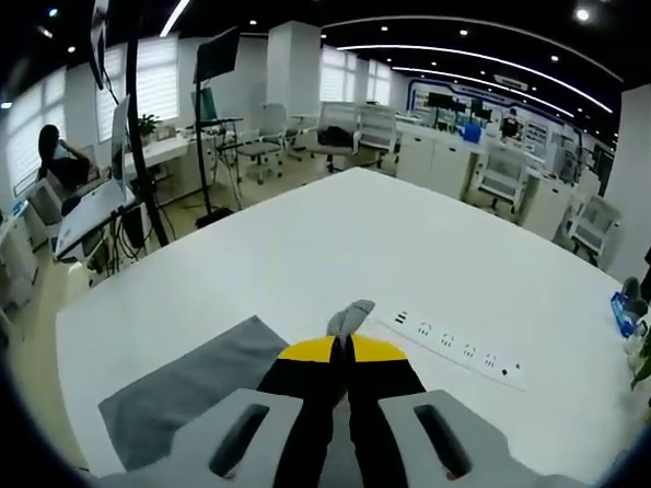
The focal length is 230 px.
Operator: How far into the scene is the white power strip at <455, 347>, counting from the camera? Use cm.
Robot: about 29.2 cm
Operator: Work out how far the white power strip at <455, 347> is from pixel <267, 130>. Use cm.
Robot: about 342.9 cm
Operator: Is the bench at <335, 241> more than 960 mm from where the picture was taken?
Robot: no
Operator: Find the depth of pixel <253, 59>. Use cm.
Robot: about 347.8 cm
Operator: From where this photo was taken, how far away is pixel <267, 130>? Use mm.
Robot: about 3010 mm
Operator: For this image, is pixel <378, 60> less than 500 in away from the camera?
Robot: yes
